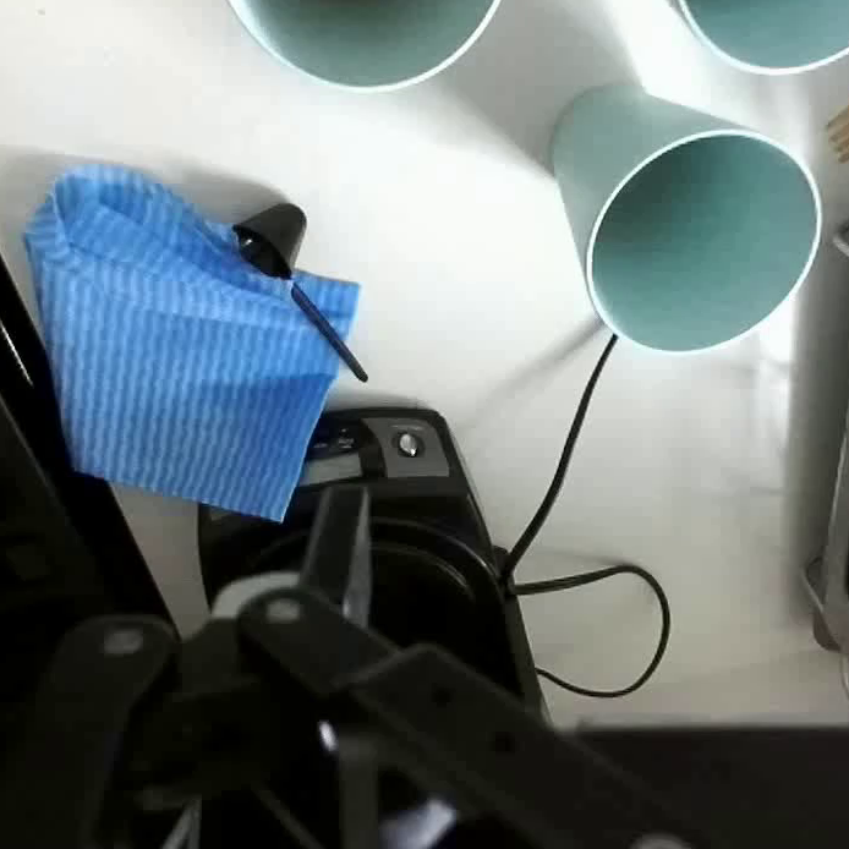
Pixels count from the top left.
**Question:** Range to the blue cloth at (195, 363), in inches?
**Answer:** 18.1in

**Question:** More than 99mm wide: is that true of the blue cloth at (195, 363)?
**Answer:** Yes

